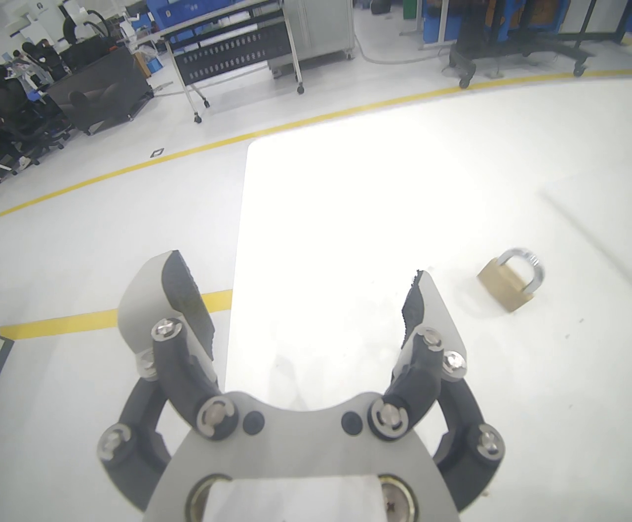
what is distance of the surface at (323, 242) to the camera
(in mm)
Somewhere near 291 millimetres.
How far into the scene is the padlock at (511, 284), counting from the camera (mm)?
Maybe 195 millimetres.
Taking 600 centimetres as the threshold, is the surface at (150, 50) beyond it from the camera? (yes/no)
no
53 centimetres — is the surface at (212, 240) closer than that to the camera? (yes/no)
no
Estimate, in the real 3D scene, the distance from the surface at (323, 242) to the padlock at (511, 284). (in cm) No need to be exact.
19 centimetres
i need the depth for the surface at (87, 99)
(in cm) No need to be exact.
I'd estimate 249 centimetres.
